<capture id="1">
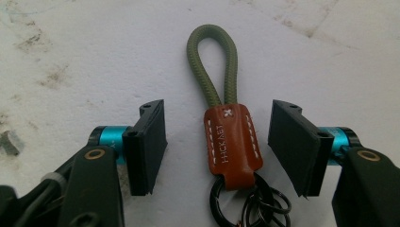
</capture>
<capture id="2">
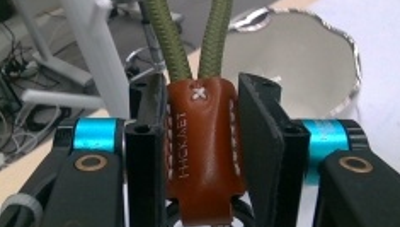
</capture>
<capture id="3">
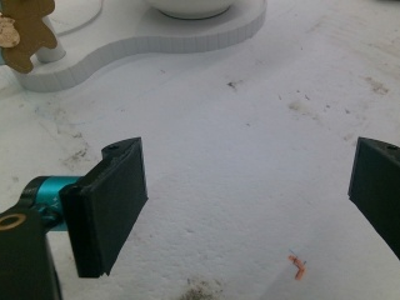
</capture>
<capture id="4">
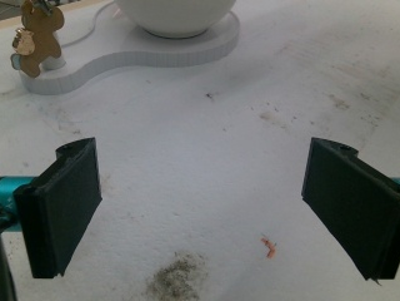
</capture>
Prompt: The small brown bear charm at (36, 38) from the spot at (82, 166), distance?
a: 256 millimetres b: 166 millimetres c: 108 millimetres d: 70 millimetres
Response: b

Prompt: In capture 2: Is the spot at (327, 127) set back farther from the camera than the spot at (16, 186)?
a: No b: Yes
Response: a

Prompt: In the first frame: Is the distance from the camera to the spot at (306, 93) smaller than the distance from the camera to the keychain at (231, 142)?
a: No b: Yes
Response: a

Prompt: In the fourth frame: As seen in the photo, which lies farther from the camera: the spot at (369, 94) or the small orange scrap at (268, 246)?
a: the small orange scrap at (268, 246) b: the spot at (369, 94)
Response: b

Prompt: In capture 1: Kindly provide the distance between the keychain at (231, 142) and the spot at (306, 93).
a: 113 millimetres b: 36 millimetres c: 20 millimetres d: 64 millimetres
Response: d

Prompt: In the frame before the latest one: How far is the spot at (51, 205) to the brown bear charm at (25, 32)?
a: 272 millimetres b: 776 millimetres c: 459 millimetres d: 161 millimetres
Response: d

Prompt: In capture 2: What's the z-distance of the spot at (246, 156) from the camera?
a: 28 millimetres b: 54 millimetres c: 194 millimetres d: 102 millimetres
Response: d

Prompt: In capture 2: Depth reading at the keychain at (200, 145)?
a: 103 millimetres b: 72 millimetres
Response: a

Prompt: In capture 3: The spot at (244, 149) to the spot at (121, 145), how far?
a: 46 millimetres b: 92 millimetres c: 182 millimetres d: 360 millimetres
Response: b

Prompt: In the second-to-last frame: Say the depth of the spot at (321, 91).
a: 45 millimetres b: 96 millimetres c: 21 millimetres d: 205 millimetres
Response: d

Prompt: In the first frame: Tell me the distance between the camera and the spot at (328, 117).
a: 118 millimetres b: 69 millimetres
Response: a

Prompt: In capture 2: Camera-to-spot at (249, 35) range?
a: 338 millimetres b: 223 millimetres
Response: a

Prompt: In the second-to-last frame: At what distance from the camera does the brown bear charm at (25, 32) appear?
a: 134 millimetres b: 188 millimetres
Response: b

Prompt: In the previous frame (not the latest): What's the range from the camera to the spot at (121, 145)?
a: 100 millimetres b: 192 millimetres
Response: a

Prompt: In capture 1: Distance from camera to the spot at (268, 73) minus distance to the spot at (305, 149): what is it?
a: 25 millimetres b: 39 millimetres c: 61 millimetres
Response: c

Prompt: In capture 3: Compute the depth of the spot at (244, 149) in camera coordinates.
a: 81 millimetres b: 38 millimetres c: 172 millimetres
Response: c

